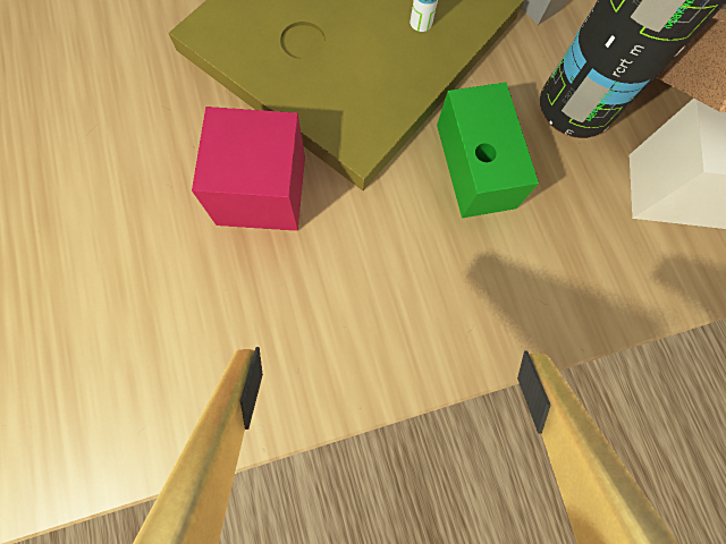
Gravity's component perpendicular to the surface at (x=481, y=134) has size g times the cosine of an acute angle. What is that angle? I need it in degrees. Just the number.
0

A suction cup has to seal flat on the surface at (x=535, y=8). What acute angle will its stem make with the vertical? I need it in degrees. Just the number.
90

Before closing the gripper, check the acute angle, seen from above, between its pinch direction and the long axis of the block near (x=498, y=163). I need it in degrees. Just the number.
78

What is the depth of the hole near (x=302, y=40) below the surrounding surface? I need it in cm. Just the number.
0.3

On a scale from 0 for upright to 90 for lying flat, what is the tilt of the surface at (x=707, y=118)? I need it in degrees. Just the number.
90

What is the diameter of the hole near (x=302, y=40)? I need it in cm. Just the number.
3.1

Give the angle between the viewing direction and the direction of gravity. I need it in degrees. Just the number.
16

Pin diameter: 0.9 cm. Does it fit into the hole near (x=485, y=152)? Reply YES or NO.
YES

